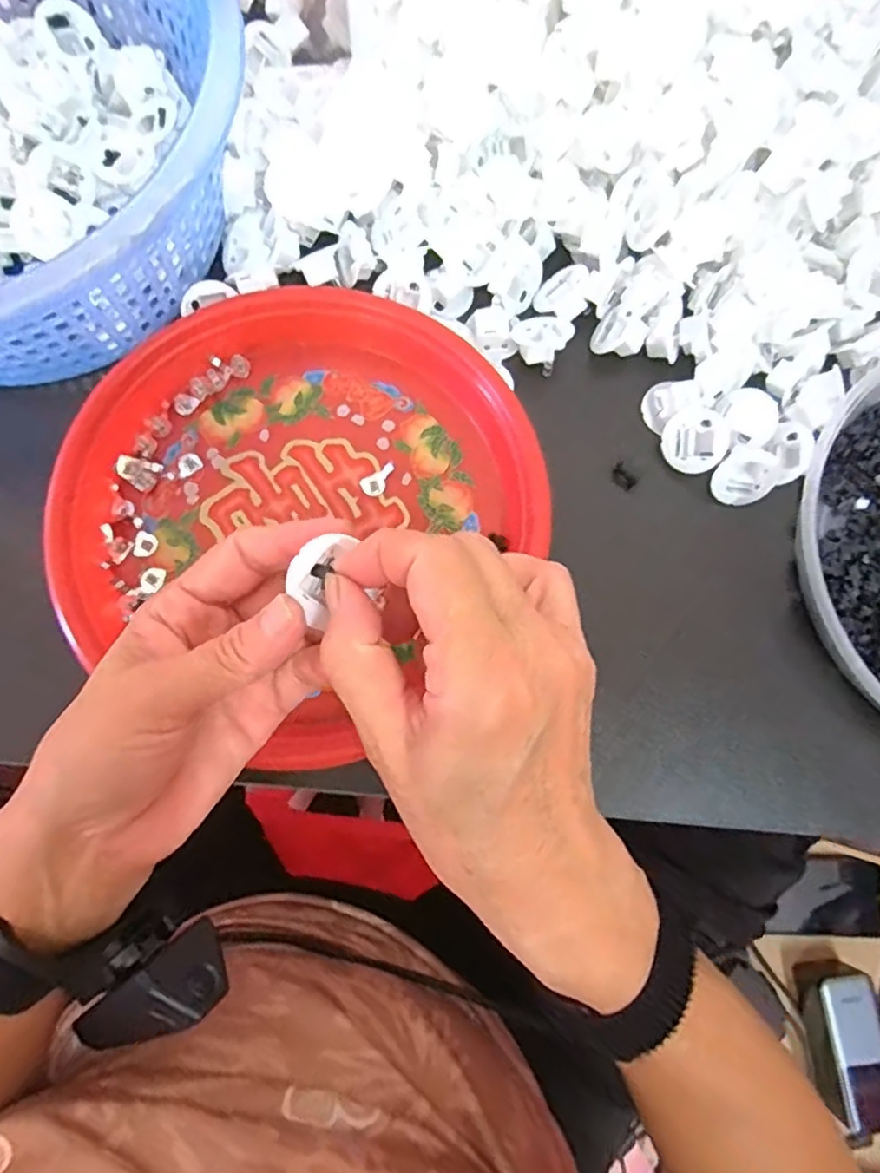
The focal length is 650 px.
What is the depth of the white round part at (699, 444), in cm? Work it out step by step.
Endpoints: (660, 440), (730, 440)
True size ≈ 3.8 cm
Size in pixels = 730 - 660 = 70 px
Depth = focal length × true size / size in pixels = 650 × 3.8 / 70 = 35.3 cm
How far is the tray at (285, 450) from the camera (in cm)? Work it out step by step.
Endpoints: (42, 527), (552, 527)
True size ≈ 26.4 cm
Size in pixels = 552 - 42 = 510 px
Depth = focal length × true size / size in pixels = 650 × 26.4 / 510 = 33.6 cm
